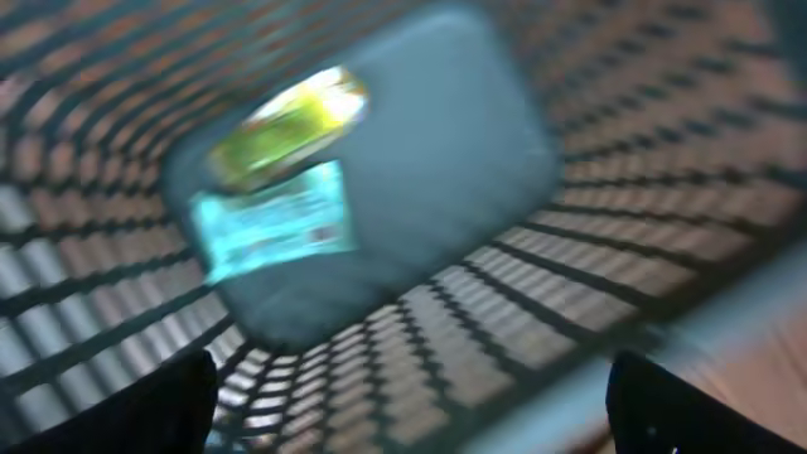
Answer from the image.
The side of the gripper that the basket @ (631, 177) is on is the right.
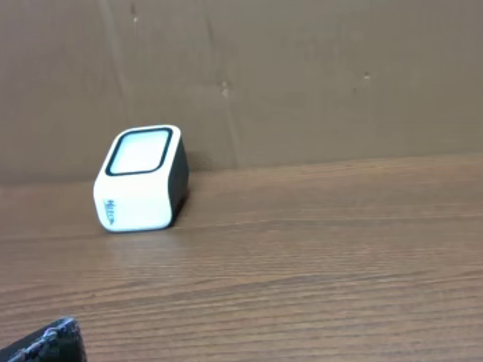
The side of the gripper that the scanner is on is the left.
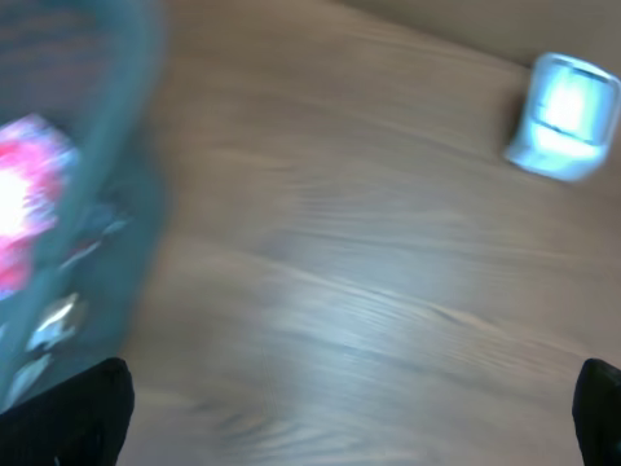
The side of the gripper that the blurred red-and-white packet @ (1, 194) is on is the left.
